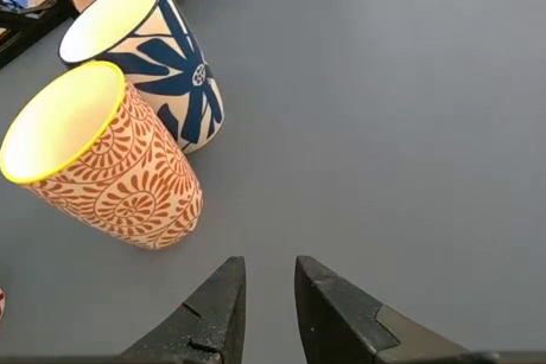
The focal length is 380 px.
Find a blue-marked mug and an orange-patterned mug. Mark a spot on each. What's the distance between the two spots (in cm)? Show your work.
Blue-marked mug: at (156, 53), depth ~ 26.6 cm
Orange-patterned mug: at (102, 160), depth ~ 21.2 cm
Offset across the image ~ 8.4 cm
Depth offset = 26.6 - 21.2 = 5.4 cm
Straight-line distance = sqrt(offset across the image**2 + depth offset**2) = sqrt(8.4**2 + 5.4**2) = 10.0 cm
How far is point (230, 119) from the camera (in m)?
0.321
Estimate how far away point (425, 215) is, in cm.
21.9
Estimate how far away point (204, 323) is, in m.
0.068
